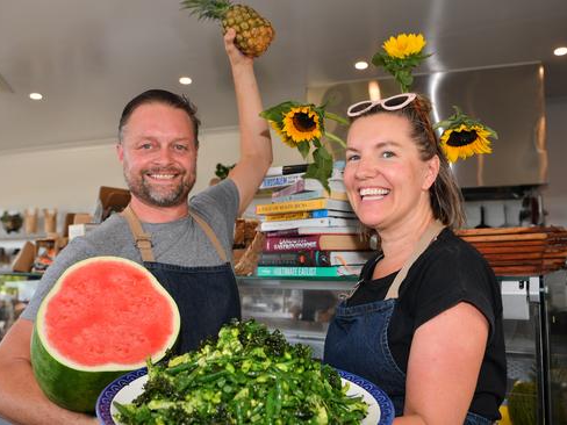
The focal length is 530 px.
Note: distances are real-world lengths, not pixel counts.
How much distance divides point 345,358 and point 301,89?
4579mm

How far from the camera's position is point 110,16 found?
3.97 metres

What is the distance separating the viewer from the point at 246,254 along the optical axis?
2395 millimetres

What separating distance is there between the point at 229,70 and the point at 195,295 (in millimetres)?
3718

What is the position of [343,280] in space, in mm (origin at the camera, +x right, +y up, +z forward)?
(224, -255, 2005)

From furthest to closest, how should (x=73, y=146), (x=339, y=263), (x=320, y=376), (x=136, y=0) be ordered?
(x=73, y=146) > (x=136, y=0) > (x=339, y=263) > (x=320, y=376)

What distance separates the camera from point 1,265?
8661mm

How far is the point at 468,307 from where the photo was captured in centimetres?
112

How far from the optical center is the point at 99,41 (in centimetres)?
441

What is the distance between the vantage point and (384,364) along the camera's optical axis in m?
1.28

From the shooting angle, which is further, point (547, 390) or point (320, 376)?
point (547, 390)

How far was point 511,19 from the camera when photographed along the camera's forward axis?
3960mm

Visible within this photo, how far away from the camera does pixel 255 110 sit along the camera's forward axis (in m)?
2.28

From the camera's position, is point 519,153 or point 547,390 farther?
point 519,153

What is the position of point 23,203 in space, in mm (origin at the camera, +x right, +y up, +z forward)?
(-4439, 149, 9077)

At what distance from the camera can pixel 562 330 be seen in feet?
7.17

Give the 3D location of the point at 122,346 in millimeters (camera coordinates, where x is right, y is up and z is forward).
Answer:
(-328, -273, 1083)

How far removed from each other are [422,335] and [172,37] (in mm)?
3815

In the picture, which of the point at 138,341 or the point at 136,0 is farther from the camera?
the point at 136,0

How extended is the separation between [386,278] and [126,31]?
3.56 metres

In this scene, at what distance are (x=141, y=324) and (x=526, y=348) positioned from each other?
125 cm

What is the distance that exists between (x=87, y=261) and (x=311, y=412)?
612 millimetres

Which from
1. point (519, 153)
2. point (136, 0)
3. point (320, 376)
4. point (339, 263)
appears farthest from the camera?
point (519, 153)
